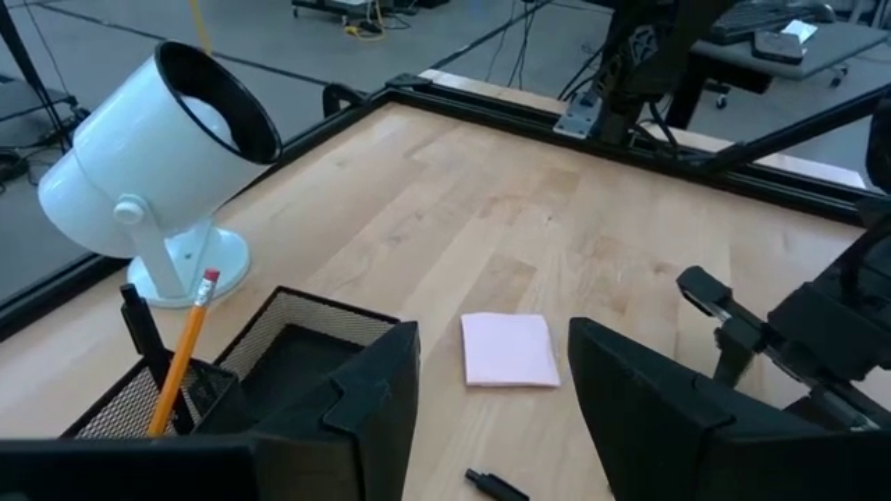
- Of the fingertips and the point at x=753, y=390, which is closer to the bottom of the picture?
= The point at x=753, y=390
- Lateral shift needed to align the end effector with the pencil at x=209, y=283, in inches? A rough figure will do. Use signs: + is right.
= -5
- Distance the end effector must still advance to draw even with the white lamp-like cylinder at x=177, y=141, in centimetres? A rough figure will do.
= 21
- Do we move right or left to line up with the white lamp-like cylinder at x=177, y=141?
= left
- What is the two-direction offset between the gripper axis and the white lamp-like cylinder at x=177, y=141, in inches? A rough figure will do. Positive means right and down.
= -8, -1
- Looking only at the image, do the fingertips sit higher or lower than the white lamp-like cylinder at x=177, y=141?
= Lower
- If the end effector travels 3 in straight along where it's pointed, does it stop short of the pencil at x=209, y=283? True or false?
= True
